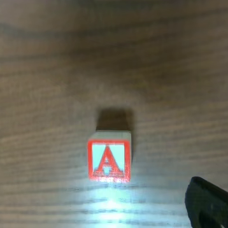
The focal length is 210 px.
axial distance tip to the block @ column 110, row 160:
0.04 m
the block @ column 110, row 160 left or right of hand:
Right
